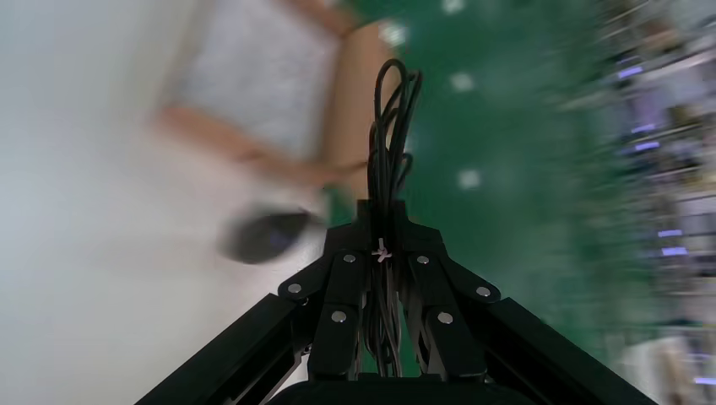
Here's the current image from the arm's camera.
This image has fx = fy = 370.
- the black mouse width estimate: 0.047 m.
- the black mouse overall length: 0.096 m.
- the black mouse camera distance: 0.388 m.
